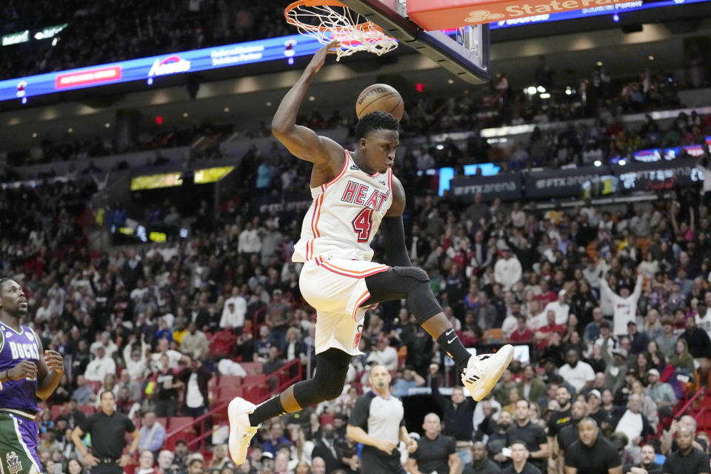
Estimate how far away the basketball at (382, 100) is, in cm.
691.8
